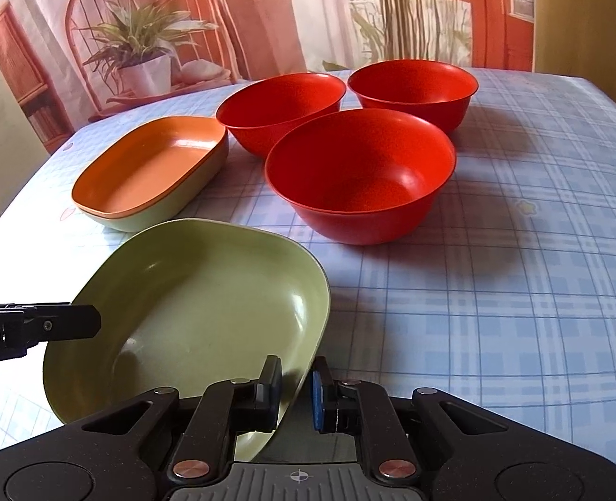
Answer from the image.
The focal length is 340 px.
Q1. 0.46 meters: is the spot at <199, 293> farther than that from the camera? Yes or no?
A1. no

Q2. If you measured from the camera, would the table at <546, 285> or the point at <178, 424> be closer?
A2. The point at <178, 424> is nearer.

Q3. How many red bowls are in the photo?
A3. Three red bowls

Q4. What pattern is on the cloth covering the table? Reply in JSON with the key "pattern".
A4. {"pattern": "plaid"}

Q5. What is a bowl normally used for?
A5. A bowl is normally used for holding or serving food.

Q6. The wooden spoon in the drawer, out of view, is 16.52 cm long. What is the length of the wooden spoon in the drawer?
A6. 16.52 cm

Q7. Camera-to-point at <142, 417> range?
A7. Close to 0.067 meters.

